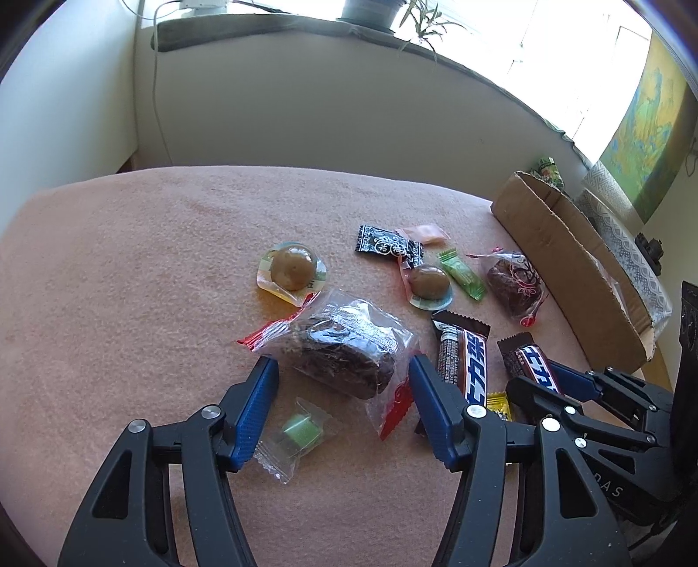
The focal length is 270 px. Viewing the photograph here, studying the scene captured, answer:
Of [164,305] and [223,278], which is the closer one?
[164,305]

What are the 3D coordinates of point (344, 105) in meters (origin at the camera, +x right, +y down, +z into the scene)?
(0.001, -0.412, 0.500)

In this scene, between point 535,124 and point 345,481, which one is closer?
point 345,481

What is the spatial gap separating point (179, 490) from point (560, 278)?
0.330m

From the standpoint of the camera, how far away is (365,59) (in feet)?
1.353

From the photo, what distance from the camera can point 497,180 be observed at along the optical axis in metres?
0.742

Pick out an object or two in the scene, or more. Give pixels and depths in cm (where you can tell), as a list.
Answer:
- clear wrapper (344, 349)
- cloth-covered table (130, 261): 13.2 cm
- green candy (301, 429): 9.8 cm

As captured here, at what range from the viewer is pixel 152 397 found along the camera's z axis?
0.094 metres

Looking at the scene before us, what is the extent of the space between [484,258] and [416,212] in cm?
7.7

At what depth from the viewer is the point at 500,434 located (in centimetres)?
6.2

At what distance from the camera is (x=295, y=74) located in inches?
16.46

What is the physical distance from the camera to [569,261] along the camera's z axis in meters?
0.191

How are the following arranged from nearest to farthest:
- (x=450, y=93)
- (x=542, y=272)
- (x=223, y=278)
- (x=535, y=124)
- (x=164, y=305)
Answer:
1. (x=164, y=305)
2. (x=223, y=278)
3. (x=542, y=272)
4. (x=450, y=93)
5. (x=535, y=124)

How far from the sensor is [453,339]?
0.139 m

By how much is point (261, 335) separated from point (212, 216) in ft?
0.341

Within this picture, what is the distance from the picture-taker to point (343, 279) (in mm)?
167

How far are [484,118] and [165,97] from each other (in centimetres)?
79.8

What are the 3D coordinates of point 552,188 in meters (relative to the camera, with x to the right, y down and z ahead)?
(0.307, -0.150, 0.287)
